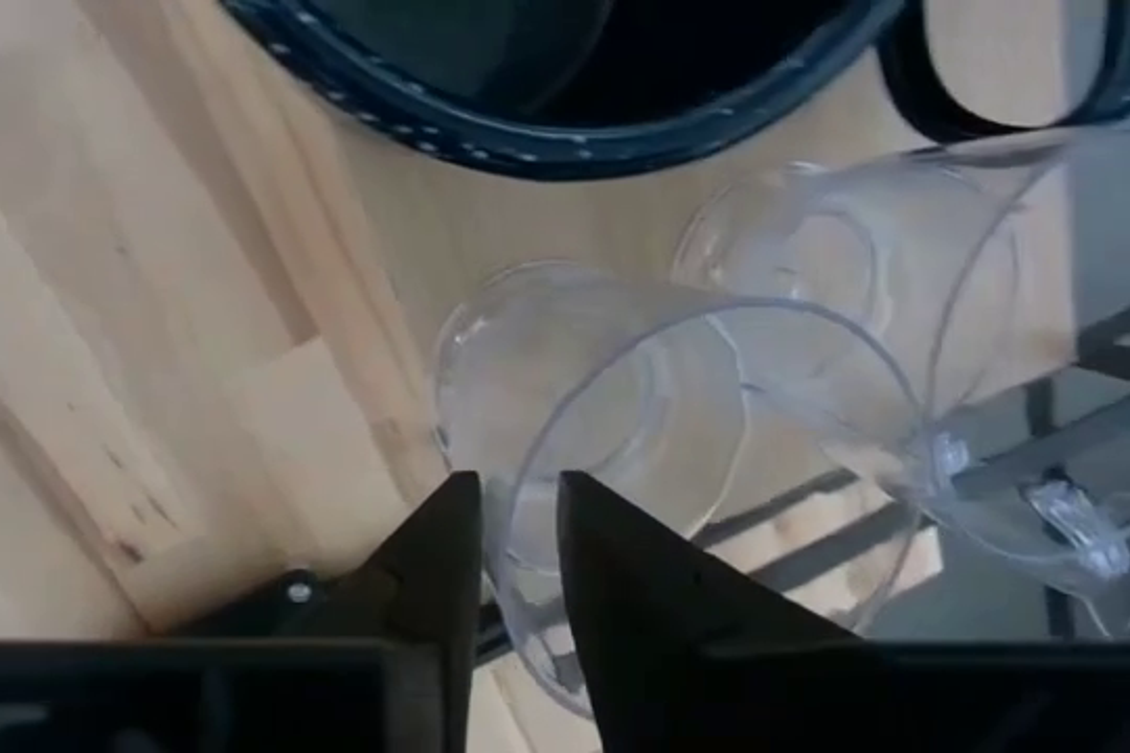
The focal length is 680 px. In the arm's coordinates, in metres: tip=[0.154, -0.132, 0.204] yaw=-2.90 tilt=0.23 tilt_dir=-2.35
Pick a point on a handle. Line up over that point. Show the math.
Handle: pixel (932, 107)
Where the gripper would land: (400, 312)
Error right in the image ≈ 0.267 m
Error up in the image ≈ 0.099 m
Image right, in the arm's axes = (cos(yaw), sin(yaw)) = (cos(-2.90), sin(-2.90)) = (-0.971, -0.239)
Image up, in the arm's axes = (-sin(yaw), cos(yaw)) = (0.239, -0.971)
Move = error right × image right + error up × image up = 0.267 × (-0.971, -0.239) + 0.099 × (0.239, -0.971) = (-0.236, -0.160) m
Target = tip + move = (0.154, -0.132) + (-0.236, -0.160) = (-0.082, -0.292) m
Distance to move = √((-0.236)² + (-0.160)²) = 0.285 m
Lined up to begin with (within 0.02 m)? 0.285 ≥ 0.02, so no
